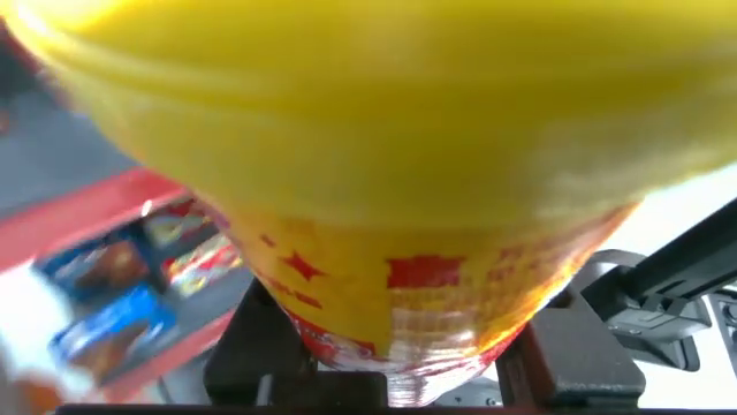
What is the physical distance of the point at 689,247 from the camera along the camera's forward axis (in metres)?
0.29

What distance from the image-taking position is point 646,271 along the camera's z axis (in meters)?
0.32

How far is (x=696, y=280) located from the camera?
0.30 metres
